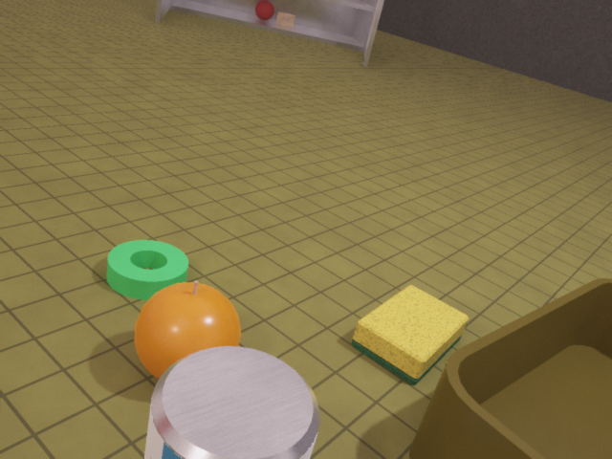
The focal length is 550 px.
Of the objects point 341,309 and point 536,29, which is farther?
point 536,29

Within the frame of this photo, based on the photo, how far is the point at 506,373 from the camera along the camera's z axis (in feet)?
1.441

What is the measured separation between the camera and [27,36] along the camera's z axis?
1187 millimetres

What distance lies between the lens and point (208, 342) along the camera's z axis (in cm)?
35.6

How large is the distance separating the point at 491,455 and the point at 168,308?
21.5 cm

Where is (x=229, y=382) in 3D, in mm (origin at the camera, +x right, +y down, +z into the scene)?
(-34, 68, 245)

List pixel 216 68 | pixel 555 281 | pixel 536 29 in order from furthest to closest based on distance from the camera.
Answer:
pixel 536 29
pixel 216 68
pixel 555 281

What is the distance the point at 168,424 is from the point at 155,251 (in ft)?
0.979

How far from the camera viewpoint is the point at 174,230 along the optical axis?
578 millimetres

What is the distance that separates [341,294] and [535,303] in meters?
0.231

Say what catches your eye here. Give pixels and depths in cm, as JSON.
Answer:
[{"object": "sponge", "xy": [409, 333], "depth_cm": 45.7}]

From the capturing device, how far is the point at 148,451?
0.761ft

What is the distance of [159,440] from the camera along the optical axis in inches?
8.62

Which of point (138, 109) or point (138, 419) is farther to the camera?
point (138, 109)

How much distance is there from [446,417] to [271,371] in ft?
0.439

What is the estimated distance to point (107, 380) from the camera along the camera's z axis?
1.235 feet

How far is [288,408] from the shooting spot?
23.9cm

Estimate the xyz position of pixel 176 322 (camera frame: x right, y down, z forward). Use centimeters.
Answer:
(-8.4, 6.0, 35.3)
